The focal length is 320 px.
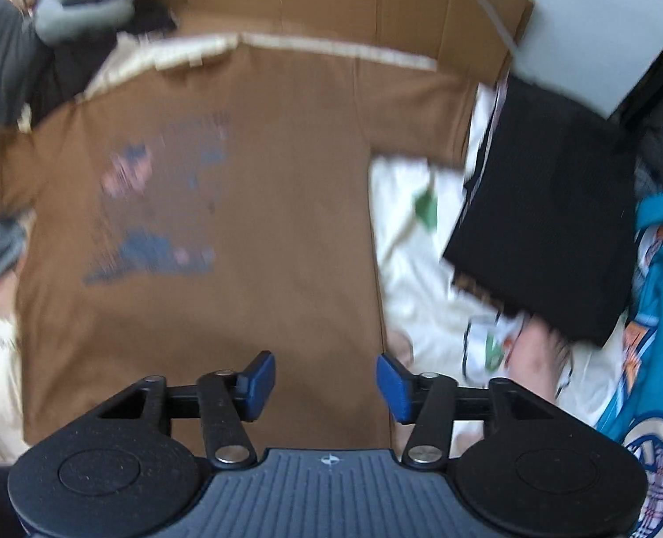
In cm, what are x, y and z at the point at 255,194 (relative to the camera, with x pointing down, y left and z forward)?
(-9.3, 9.5, 39.3)

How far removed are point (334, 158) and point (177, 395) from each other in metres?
0.374

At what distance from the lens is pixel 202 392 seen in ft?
0.266

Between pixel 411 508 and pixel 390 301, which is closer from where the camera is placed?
pixel 411 508

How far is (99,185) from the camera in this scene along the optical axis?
41.0 centimetres

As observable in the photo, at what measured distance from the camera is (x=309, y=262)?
0.363m

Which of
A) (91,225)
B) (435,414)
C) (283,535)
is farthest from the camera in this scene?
(91,225)

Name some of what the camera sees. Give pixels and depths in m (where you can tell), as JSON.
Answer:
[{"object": "teal printed cloth", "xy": [652, 335]}, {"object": "folded black garment", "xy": [551, 229], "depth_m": 0.305}]

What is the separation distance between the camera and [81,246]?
1.245 ft

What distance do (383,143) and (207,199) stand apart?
9.54 inches

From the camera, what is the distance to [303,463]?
53mm

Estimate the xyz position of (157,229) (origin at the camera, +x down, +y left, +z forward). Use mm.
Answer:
(-54, 229, 384)

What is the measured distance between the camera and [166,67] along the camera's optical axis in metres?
0.470

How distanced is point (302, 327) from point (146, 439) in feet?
0.946

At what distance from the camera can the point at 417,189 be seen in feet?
1.275

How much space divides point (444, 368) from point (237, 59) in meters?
0.571

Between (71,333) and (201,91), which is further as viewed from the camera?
(201,91)

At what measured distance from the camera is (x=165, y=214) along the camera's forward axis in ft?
1.287
